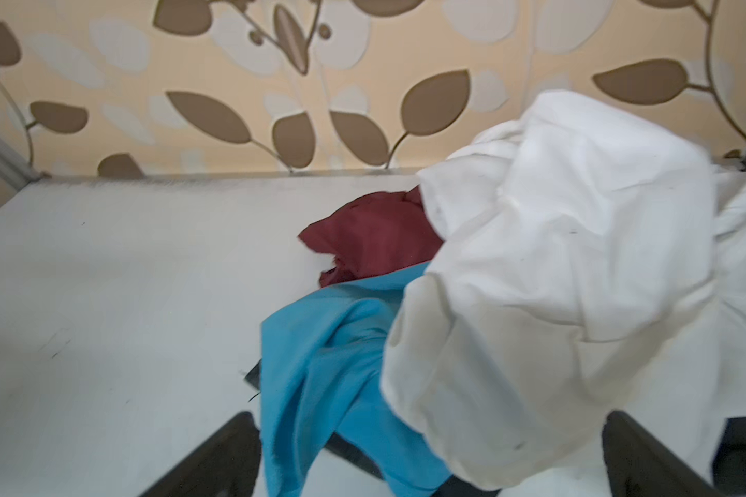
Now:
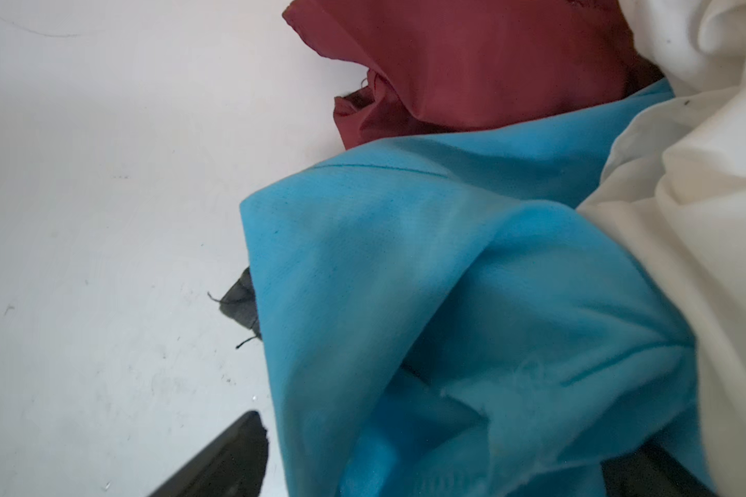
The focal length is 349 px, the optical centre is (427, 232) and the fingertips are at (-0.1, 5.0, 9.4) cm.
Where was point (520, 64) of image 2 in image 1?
[404, 245]
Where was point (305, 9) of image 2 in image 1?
[307, 233]
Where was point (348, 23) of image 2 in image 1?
[326, 237]
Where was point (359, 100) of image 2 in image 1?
[330, 271]
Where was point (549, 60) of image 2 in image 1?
[417, 242]
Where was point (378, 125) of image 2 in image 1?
[335, 281]
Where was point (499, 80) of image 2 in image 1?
[393, 253]
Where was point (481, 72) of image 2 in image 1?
[385, 251]
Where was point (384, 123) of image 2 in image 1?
[339, 280]
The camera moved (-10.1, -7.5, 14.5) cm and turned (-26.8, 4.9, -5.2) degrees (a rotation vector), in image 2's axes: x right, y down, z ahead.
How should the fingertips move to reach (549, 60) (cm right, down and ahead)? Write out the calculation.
Match in image 1: (417, 242)
Lens distortion: small
Corrected for the turn = (417, 242) rotated by (26.8, -4.9, 5.2) degrees = (391, 65)
Shift in x = 391 − 549 = -158 px
Pixels from centre = 391 − 427 = -36 px
Depth = (focal length × move right − pixels from centre × move ahead) ÷ shift = (349 × (-10.1) − (-36) × 14.5) ÷ (-158) = (-3524.9 − (-522)) ÷ (-158) = -3002.9 ÷ (-158) = 19.0 cm
Right of the camera ≈ 6.6 cm
Down from the camera ≈ -8.8 cm
From the fingertips = (right, down, depth) − fingertips = (6.6, -8.8, 19.0) − (-0.1, 5.0, 9.4) = (6.7, -13.8, 9.6) cm
Between the fingers? no
